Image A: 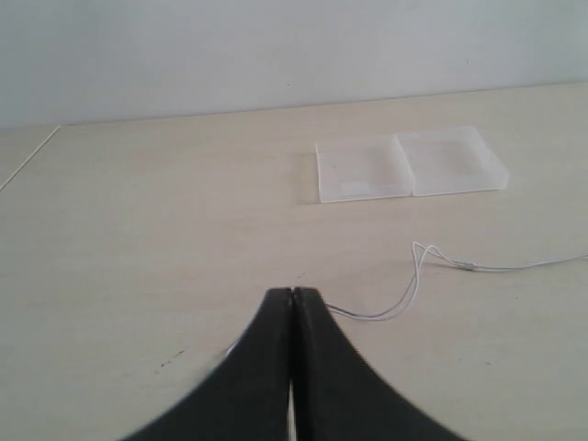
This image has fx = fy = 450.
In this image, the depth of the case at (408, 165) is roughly 50.6 cm.
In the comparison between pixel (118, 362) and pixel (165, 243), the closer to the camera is pixel (118, 362).
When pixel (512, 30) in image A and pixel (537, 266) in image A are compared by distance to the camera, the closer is pixel (537, 266) in image A.
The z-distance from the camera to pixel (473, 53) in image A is 64.4 cm.
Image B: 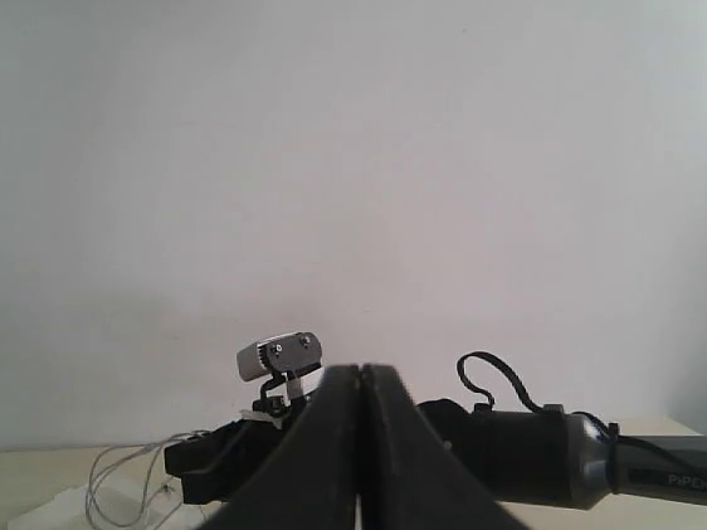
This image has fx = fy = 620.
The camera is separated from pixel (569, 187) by 84.6 cm.
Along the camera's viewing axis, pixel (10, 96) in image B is 59.1 cm out.
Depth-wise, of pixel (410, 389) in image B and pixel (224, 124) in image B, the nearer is pixel (224, 124) in image B.
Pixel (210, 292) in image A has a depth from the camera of 37.6 cm.
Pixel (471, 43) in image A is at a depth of 63.6 cm.
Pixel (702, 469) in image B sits 35.2 cm from the camera.
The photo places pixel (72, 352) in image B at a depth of 67.2 cm.
